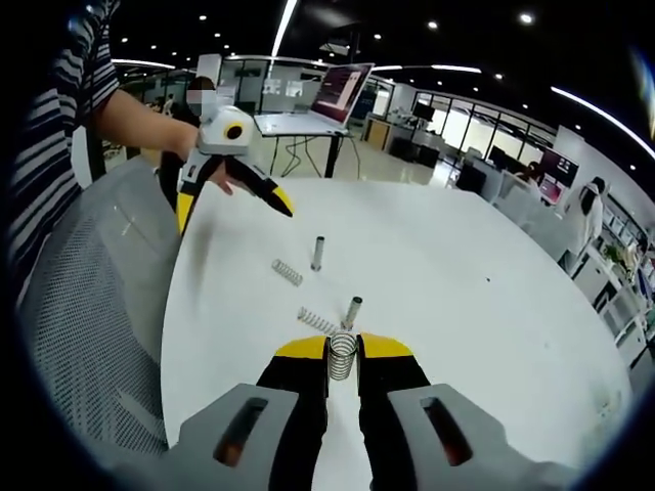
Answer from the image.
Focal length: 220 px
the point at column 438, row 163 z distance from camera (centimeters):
494
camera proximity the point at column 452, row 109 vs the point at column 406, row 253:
point at column 406, row 253
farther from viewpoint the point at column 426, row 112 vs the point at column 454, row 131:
point at column 454, row 131
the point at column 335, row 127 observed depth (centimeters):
62
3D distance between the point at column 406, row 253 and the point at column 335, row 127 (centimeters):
46
